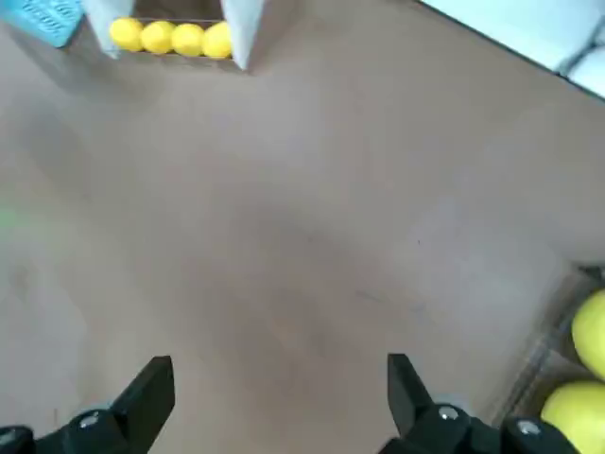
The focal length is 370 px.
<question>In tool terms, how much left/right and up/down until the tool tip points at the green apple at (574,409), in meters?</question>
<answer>right by 0.296 / down by 0.164</answer>
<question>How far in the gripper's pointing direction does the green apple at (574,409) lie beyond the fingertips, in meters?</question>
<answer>0.216</answer>
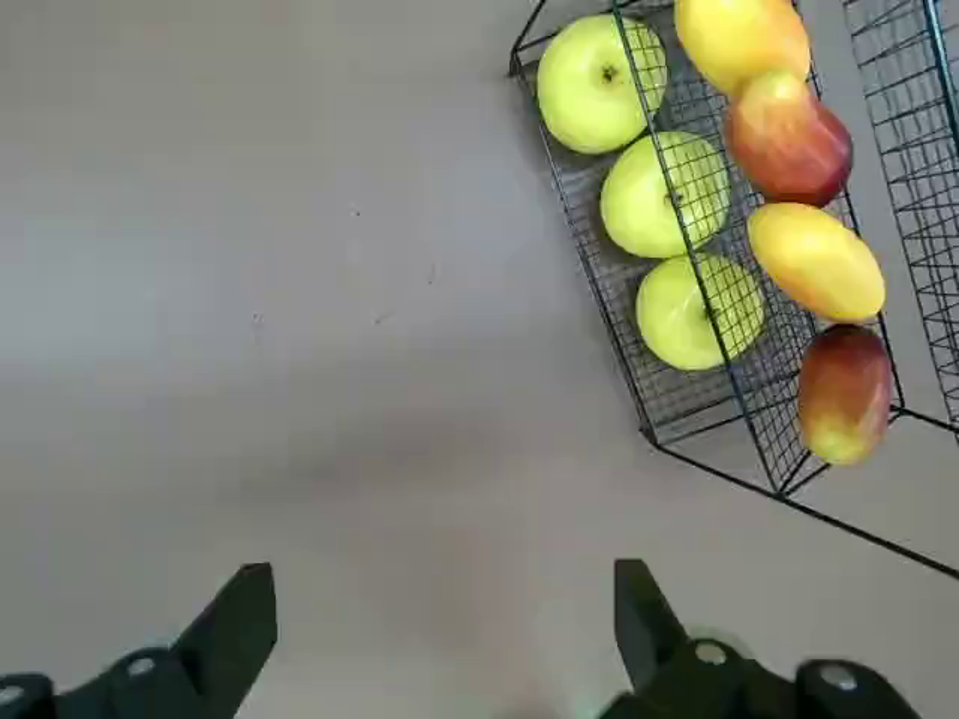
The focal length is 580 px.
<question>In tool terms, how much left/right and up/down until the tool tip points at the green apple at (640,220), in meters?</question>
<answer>right by 0.144 / up by 0.135</answer>
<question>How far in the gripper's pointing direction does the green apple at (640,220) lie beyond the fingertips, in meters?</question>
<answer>0.361</answer>
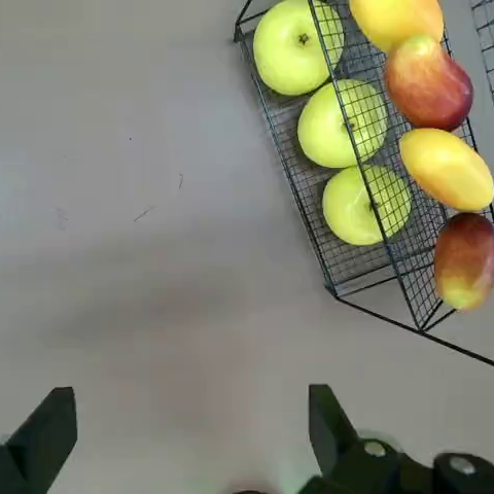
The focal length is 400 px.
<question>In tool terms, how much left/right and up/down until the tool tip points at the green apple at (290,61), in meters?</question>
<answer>right by 0.094 / up by 0.239</answer>
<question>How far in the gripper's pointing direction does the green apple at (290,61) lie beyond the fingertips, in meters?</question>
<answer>0.346</answer>
